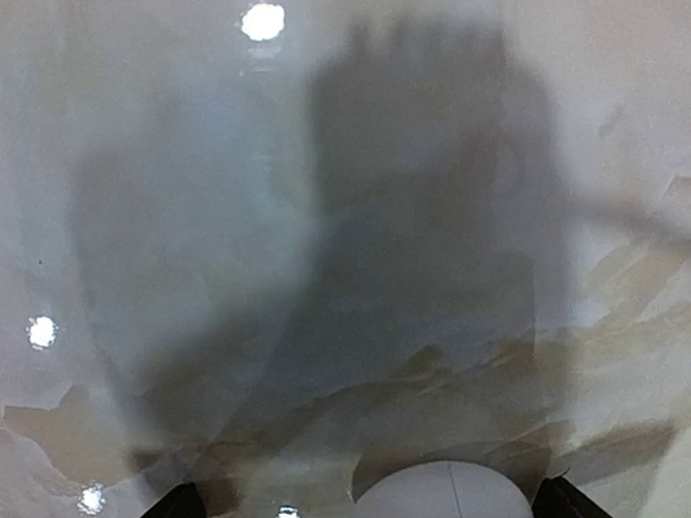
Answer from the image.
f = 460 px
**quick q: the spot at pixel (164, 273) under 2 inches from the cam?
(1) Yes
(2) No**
(2)

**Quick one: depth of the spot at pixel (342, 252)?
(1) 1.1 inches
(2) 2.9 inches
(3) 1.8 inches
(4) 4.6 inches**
(2)

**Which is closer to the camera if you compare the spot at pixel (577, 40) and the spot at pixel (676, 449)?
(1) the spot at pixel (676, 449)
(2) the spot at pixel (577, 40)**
(2)

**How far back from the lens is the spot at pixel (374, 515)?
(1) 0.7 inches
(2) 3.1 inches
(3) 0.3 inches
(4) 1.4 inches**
(2)

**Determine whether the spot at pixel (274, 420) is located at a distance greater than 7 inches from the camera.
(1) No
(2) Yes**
(1)

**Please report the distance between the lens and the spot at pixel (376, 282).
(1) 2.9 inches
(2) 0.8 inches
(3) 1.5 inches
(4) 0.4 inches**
(1)

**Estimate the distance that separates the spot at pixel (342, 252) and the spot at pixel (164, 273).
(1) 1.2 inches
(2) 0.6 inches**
(1)

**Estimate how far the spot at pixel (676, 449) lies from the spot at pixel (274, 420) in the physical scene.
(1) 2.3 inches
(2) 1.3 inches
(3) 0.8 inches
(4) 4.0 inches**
(4)

